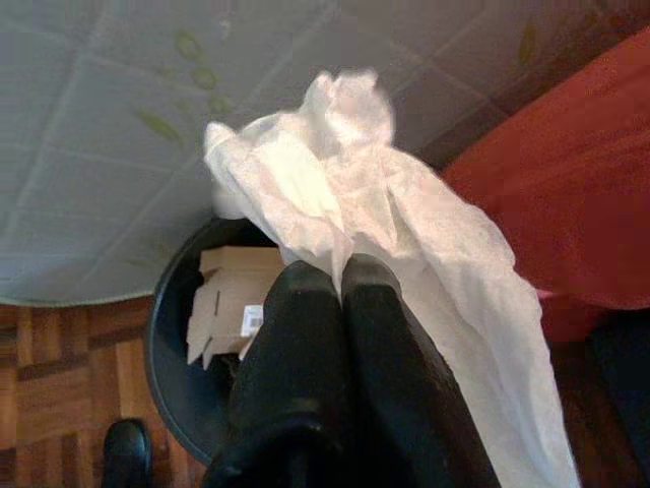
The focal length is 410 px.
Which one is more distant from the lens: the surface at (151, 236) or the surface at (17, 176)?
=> The surface at (151, 236).
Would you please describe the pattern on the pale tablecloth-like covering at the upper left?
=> It has a grid of squares with some yellow-green leaf-like and ring-shaped markings.
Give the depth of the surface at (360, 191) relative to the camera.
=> Approx. 0.108 m.
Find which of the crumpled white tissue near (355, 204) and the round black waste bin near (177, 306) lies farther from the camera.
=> The round black waste bin.
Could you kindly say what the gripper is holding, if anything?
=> The gripper is holding a crumpled, thin white sheet that looks like tissue or paper.
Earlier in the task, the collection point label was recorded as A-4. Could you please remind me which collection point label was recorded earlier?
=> The collection point label recorded earlier was A-4.
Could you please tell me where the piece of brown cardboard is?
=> The brown cardboard is inside the round, dark bin.
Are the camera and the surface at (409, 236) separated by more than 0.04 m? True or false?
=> True.
